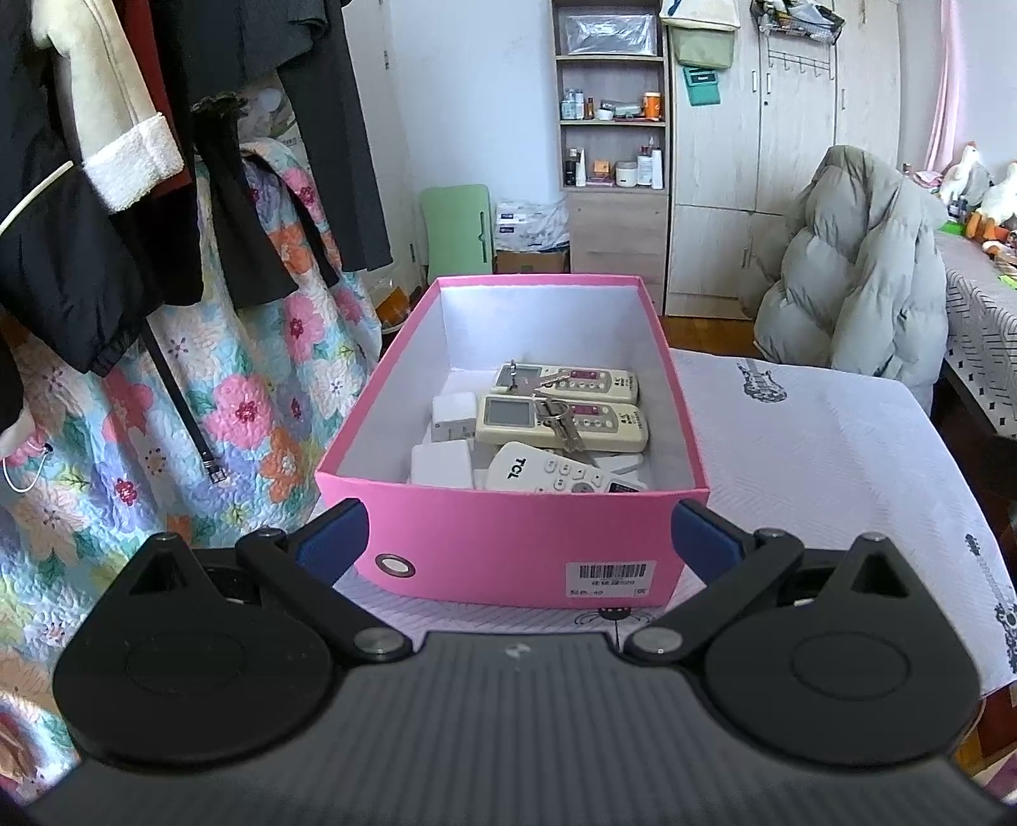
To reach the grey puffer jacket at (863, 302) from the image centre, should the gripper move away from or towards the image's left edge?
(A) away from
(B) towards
(A)
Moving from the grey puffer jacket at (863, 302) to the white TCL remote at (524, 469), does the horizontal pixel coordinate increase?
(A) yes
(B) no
(B)
